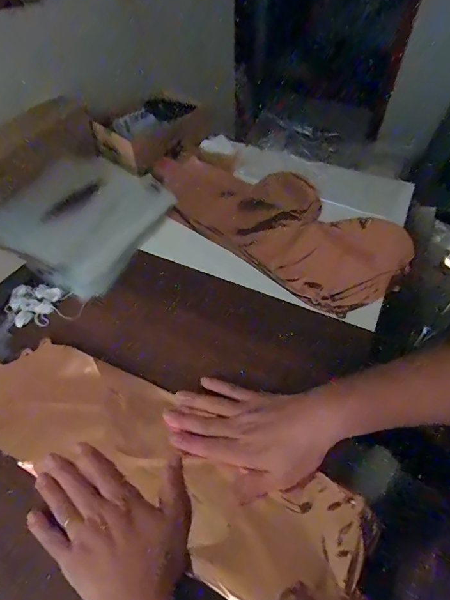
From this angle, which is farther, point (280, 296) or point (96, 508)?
point (280, 296)

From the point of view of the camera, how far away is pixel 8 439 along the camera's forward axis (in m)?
0.38

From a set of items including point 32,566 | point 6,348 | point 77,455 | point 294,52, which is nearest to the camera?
point 32,566

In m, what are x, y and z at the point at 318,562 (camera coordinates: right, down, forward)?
(0.081, 0.228, 0.305)

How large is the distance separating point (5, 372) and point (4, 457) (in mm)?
101

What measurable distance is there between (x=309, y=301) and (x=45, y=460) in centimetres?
36.0

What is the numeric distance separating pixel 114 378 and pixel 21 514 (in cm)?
14.8

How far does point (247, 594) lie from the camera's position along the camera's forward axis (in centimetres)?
29.2

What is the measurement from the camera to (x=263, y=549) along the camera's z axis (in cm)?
31.2

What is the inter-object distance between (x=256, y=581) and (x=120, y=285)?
367 millimetres

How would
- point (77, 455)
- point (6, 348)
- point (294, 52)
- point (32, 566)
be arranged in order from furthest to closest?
point (294, 52), point (6, 348), point (77, 455), point (32, 566)

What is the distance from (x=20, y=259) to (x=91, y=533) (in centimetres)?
36.9

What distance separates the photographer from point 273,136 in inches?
26.95

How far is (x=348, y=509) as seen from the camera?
0.32 metres

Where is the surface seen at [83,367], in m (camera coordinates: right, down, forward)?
(-0.167, 0.079, 0.421)

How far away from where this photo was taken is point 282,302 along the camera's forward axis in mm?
490

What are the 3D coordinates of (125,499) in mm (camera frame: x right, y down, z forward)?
(-90, 181, 321)

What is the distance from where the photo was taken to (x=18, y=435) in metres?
0.38

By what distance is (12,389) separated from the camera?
409 mm

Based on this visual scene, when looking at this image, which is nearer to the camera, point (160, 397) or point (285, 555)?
point (285, 555)

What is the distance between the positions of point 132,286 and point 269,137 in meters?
0.42

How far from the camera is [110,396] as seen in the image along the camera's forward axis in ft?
1.32

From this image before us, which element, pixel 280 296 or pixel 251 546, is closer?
pixel 251 546
